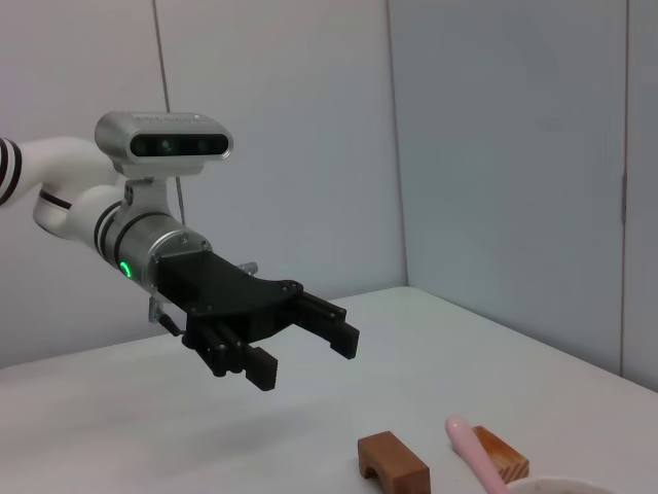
**Is point 571,249 located more distant from the camera compared to point 446,180?**
no

**What's the z-distance of point 291,236 from the camera, in centimeters?**
Point 291,236 sits about 90.9 centimetres away.

**please estimate depth for point 256,395
(Unit: centimeters)**
Maybe 63.8 centimetres.

**So which is further, point 615,42 or point 466,77?**
Probably point 466,77.

